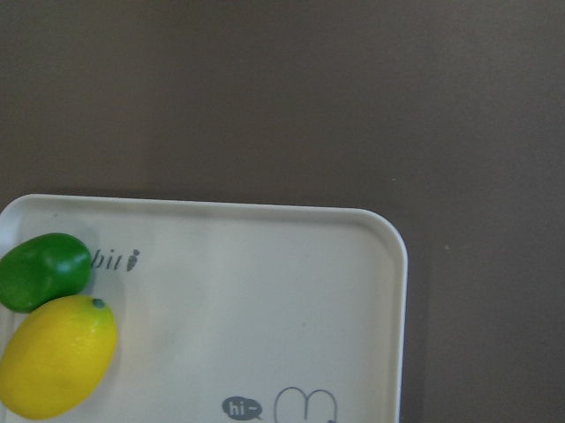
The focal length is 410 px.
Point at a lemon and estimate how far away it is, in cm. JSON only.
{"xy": [56, 360], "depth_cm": 24.0}
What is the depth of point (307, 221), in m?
0.27
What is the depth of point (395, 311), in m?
0.26
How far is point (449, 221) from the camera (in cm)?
25.6
